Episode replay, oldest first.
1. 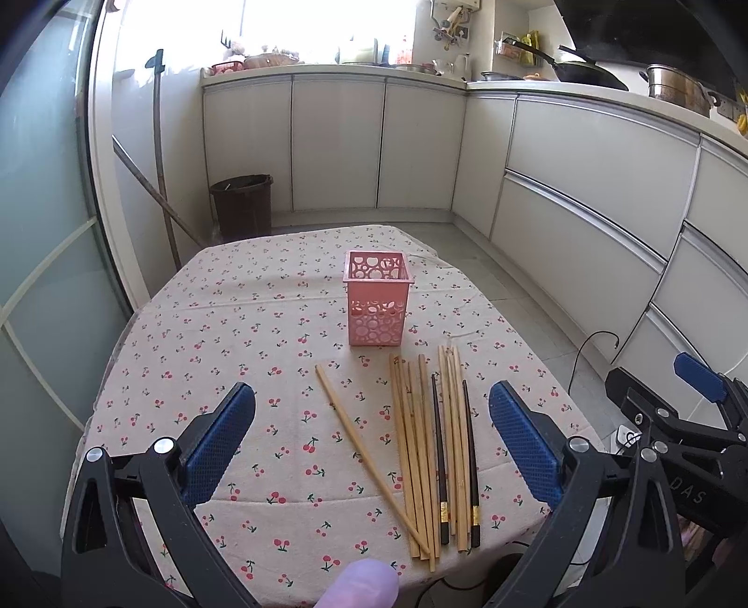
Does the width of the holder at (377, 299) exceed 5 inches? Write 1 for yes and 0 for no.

0

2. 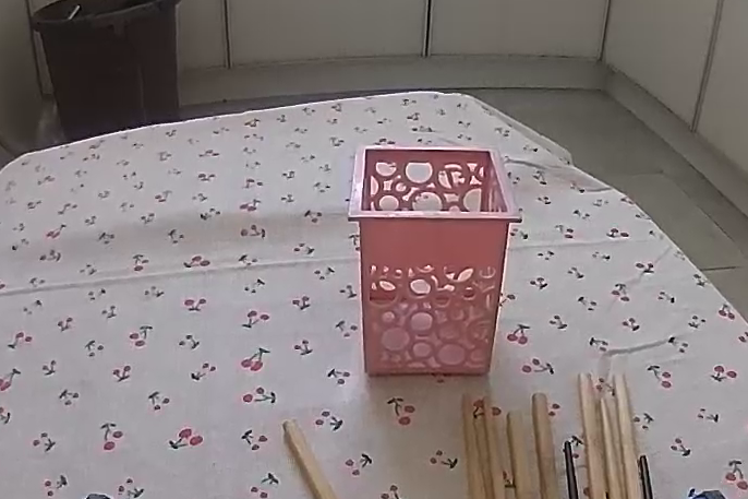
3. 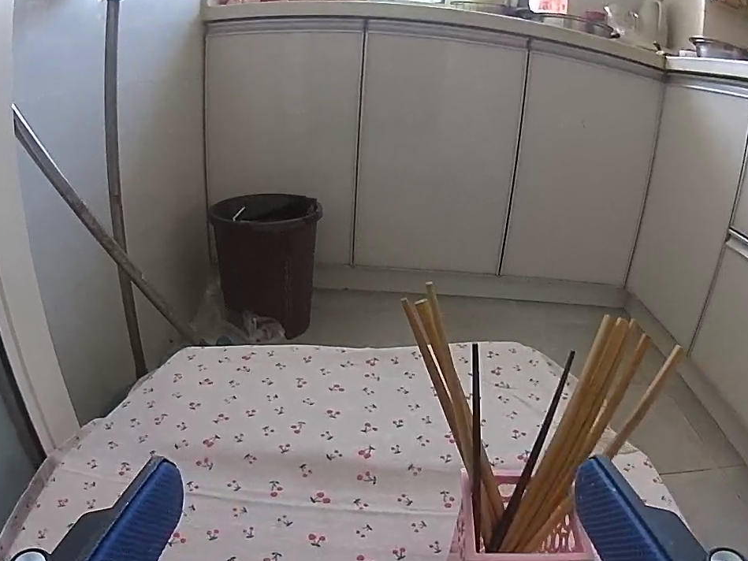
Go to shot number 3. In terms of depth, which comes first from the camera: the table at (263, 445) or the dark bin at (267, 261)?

the table

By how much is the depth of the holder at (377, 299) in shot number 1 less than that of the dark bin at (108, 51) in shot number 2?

23.0 inches

